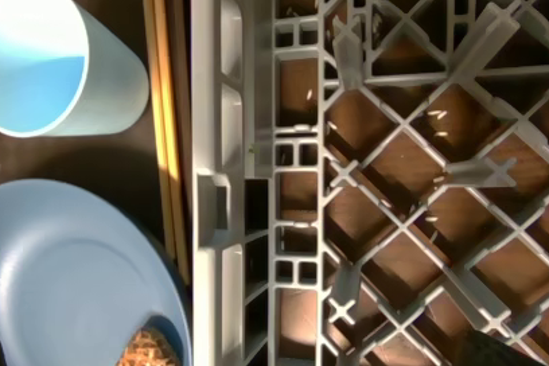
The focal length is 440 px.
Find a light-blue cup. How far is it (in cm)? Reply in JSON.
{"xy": [54, 76], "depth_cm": 26.5}
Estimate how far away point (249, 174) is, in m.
0.215
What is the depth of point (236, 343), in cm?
20.6
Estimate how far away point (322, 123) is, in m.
0.241
